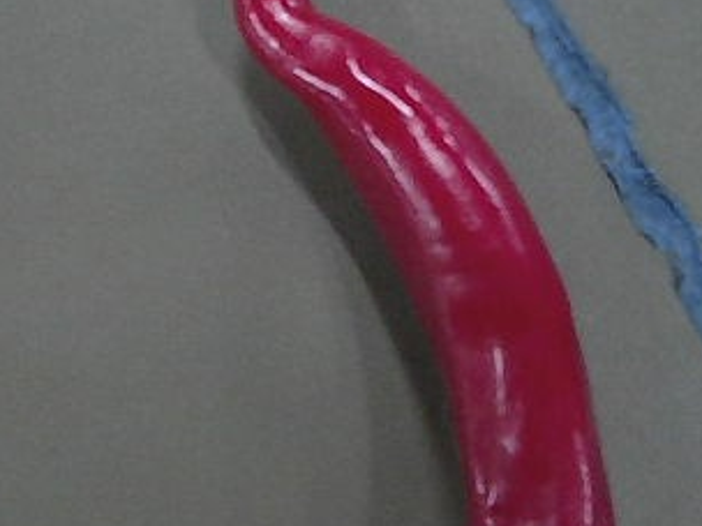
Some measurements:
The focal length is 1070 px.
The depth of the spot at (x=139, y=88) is 0.166 metres.
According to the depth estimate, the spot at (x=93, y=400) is 0.165 metres from the camera.
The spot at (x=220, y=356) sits 0.165 metres from the camera.
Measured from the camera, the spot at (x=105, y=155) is 0.166 metres away.
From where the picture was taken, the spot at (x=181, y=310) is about 0.165 metres away.
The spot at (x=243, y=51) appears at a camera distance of 0.167 metres.
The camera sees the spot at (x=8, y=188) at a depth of 0.166 metres.
